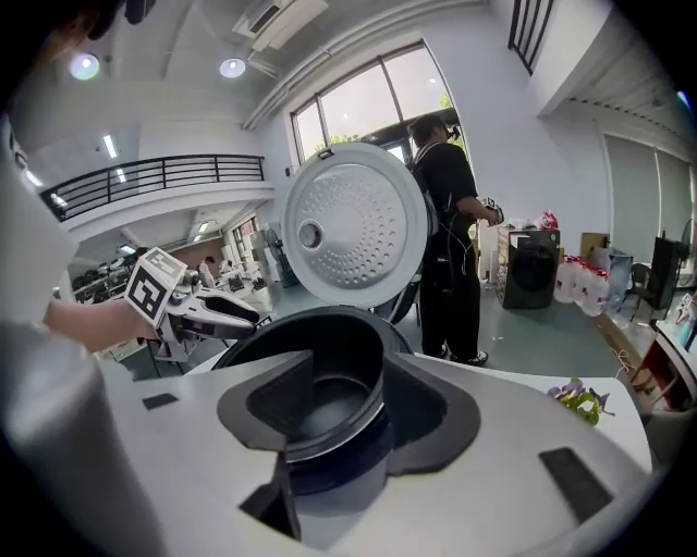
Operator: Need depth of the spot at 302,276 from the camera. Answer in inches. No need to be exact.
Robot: 12 in
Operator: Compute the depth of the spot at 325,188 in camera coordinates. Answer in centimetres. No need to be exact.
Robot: 25 cm
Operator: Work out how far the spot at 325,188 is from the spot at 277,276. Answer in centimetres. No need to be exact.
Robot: 467 cm
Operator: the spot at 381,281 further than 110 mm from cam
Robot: Yes
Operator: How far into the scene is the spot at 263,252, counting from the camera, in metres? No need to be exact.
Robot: 4.50 m
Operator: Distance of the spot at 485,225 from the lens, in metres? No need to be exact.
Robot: 1.90 m
